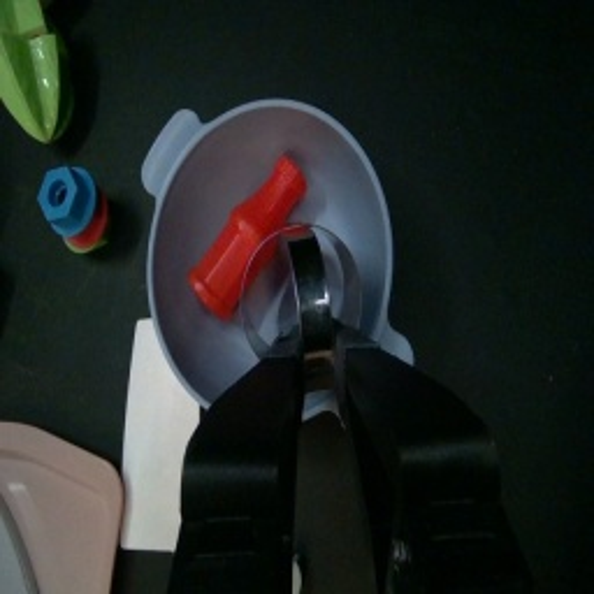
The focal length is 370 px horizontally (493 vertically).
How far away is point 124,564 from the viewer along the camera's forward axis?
20.6cm

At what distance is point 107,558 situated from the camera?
204mm
